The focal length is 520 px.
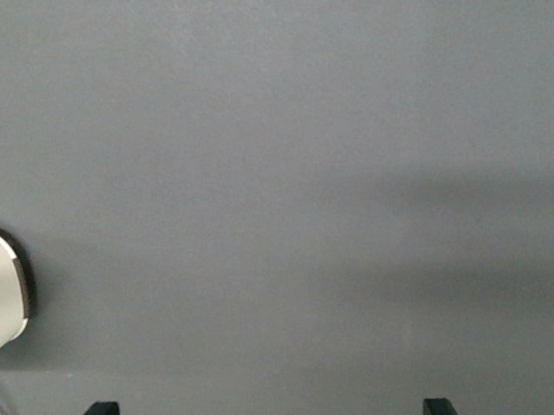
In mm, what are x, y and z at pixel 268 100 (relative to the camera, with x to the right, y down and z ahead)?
(-7, -97, 477)

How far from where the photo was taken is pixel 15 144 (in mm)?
526

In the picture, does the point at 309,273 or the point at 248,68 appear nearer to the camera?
the point at 248,68

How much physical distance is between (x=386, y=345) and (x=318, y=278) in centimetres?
10.1

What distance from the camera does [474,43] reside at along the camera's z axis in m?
0.438

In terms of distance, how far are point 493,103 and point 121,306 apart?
42.2 cm

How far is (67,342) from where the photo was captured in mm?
580

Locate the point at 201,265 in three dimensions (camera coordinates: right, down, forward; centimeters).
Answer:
(-7.6, 6.0, 53.0)

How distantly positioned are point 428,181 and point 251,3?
0.223 metres

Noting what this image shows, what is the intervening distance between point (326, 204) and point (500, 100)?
0.179 m

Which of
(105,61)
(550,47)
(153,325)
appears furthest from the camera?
(153,325)

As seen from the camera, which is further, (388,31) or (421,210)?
(421,210)

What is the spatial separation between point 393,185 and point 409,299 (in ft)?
0.388

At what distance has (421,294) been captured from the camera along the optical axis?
502 millimetres

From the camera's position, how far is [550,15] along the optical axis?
42.3 centimetres

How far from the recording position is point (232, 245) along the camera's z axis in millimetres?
519

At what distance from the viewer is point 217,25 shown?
1.533ft

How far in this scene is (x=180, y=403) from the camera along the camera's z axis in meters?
0.580

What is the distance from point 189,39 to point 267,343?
1.017ft

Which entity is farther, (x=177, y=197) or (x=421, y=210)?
(x=177, y=197)

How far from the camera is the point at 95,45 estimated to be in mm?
489

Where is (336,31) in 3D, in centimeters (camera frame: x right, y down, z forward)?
(5.2, -15.2, 45.3)

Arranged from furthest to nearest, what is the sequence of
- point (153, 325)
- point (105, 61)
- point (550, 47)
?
1. point (153, 325)
2. point (105, 61)
3. point (550, 47)
